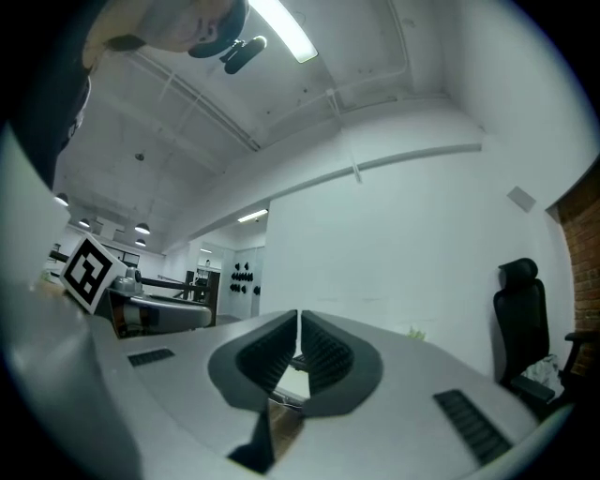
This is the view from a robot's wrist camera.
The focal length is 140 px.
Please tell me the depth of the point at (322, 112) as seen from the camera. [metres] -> 1.70
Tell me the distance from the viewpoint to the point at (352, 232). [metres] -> 1.06
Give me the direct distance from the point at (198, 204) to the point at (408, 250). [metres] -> 4.44
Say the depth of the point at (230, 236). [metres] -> 4.85
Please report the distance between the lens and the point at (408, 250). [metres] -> 0.81
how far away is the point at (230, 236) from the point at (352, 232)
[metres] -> 4.82
